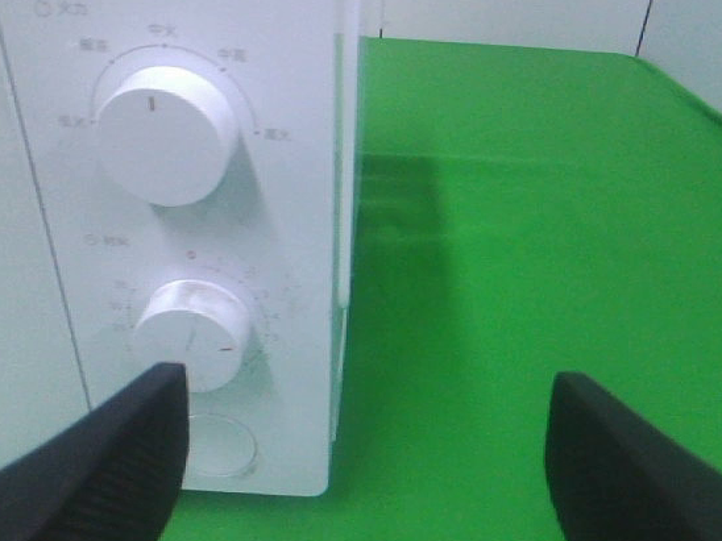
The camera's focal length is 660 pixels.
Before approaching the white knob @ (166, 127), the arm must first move 5.6 centimeters left and 3.7 centimeters up.
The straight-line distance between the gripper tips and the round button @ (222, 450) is 16.5 centimeters.
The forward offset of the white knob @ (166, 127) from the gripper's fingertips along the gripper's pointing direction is 8.2 centimeters.
